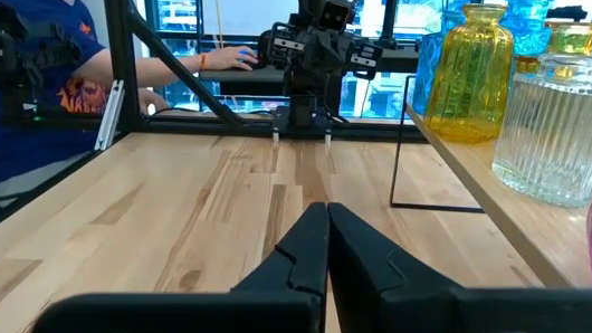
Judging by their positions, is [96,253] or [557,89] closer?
[557,89]

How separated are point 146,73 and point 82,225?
16.76 inches

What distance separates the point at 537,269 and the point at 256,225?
12.89 inches

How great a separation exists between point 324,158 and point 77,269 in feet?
1.405

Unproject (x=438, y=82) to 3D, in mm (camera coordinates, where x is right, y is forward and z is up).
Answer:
(125, 316, 74)

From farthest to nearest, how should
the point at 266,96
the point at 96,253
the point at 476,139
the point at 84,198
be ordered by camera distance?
the point at 266,96, the point at 84,198, the point at 96,253, the point at 476,139

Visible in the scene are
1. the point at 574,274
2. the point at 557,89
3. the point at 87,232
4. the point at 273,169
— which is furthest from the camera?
the point at 273,169

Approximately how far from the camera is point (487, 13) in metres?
0.283

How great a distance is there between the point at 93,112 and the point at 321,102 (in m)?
0.512

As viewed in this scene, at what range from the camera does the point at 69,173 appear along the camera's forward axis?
565 mm

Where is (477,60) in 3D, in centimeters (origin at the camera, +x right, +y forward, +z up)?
(14.6, 28.7, 8.5)

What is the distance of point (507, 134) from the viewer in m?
0.235

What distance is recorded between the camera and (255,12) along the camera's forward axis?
323.5 cm

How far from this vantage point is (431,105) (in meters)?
0.325

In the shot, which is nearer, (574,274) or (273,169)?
(574,274)

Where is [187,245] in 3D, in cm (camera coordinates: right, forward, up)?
(-12.2, 40.8, -8.8)

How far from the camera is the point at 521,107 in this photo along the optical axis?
22.1 cm

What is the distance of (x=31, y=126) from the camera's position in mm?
766

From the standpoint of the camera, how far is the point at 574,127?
0.195m

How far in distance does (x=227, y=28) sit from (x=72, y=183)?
309.5cm

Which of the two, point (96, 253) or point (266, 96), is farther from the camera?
point (266, 96)

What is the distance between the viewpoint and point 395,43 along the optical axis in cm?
125.0

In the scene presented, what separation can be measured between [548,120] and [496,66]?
10.0 cm
